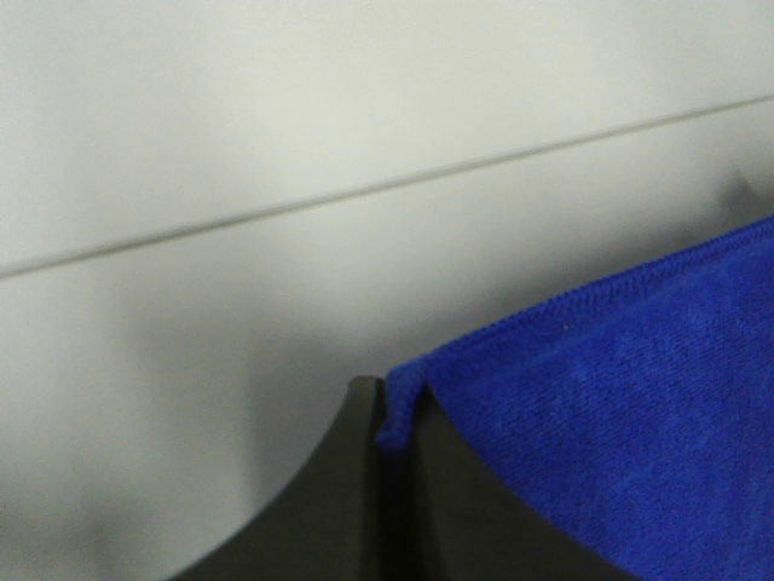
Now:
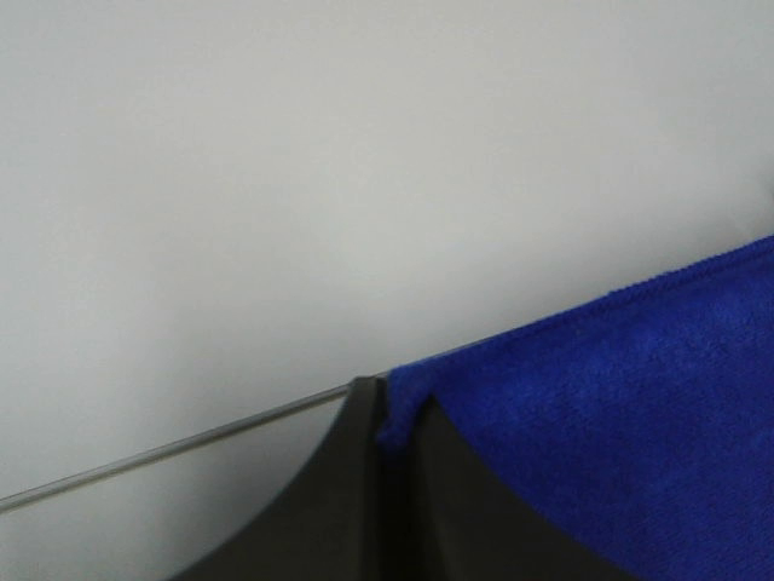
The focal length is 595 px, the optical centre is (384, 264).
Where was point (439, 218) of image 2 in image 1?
[376, 58]
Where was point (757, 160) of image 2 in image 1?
[666, 38]
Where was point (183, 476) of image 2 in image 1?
[132, 268]
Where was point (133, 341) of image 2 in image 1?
[77, 144]
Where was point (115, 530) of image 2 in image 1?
[73, 308]
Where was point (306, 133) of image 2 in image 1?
out of view
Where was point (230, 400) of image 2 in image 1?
[174, 207]
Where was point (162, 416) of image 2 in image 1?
[110, 216]
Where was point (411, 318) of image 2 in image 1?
[343, 152]
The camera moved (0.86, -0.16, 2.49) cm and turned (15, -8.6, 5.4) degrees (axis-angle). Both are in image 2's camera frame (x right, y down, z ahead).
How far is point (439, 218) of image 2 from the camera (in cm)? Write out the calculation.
Match in image 1: (376, 58)
Lens distortion: small
With the camera's turn undone = (376, 58) rotated by (-15, 8.6, -5.4) degrees = (453, 218)
Parallax in x = 453 − 439 = 14 px
Pixels from centre = 453 − 384 = 69 px
Depth = (focal length × move right − pixels from centre × move ahead) ÷ parallax = (595 × 0.86 − 69 × 2.49) ÷ 14 = (511.7 − 171.81) ÷ 14 = 339.89 ÷ 14 = 24.3 cm
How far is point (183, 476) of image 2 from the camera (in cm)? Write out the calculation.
Match in image 1: (132, 268)
Lens distortion: small
With the camera's turn undone = (132, 268) rotated by (-15, 8.6, -5.4) degrees = (233, 443)
Parallax in x = 233 − 183 = 50 px
Pixels from centre = 233 − 384 = -151 px
Depth = (focal length × move right − pixels from centre × move ahead) ÷ parallax = (595 × 0.86 − (-151) × 2.49) ÷ 50 = (511.7 − (-375.99)) ÷ 50 = 887.69 ÷ 50 = 17.8 cm
